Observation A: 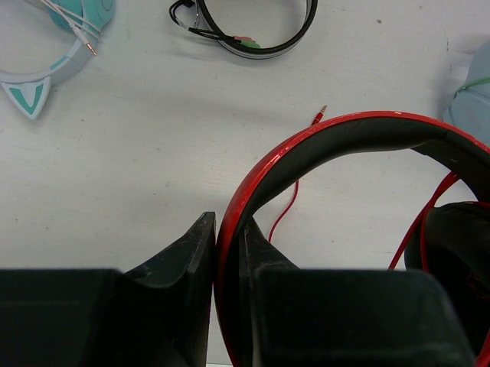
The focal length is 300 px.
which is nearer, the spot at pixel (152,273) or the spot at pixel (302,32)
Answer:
spot at pixel (152,273)
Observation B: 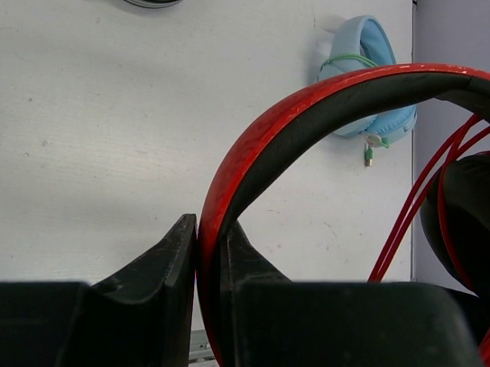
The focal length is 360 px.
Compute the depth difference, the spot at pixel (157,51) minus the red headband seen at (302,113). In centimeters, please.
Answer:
30.5
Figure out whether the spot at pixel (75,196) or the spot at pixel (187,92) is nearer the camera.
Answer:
spot at pixel (75,196)
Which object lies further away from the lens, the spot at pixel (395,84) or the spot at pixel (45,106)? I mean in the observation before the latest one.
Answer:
spot at pixel (395,84)
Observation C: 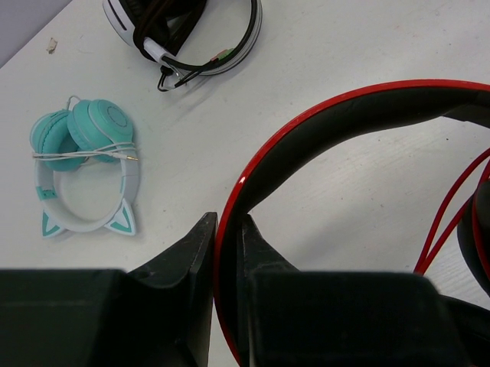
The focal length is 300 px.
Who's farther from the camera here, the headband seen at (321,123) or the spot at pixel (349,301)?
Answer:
headband seen at (321,123)
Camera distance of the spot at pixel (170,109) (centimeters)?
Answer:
42.7
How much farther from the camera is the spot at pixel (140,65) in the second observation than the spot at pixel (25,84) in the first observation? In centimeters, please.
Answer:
8.5
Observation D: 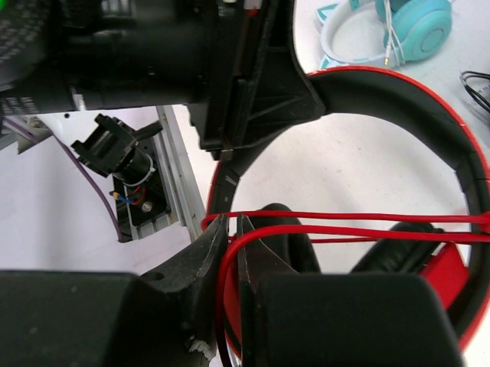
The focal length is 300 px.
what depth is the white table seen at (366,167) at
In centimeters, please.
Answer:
40.8
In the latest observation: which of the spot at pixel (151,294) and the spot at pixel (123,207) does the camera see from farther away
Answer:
spot at pixel (123,207)
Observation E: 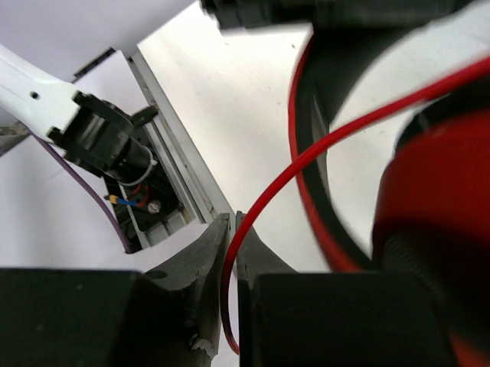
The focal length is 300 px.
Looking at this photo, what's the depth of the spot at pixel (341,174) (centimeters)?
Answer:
35.3
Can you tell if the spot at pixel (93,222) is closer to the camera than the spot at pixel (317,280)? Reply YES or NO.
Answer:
NO
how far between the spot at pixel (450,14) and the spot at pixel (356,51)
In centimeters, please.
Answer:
5.9
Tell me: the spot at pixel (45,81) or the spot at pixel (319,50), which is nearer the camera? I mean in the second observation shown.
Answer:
spot at pixel (45,81)
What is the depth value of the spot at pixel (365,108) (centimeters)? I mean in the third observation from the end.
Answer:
11.7
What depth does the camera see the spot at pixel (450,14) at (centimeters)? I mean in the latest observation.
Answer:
13.0
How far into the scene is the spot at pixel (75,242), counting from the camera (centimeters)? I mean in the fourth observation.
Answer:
53.0
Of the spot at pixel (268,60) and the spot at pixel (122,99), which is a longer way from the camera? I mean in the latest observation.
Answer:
spot at pixel (122,99)
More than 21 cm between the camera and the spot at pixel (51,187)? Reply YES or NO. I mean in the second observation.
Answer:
YES
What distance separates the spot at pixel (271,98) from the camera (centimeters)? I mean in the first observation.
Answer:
39.1
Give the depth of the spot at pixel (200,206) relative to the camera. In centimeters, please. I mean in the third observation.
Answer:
39.2
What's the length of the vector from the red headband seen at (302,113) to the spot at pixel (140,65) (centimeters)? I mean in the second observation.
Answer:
34.4
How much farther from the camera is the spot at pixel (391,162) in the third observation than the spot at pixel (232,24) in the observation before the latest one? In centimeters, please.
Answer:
20.3
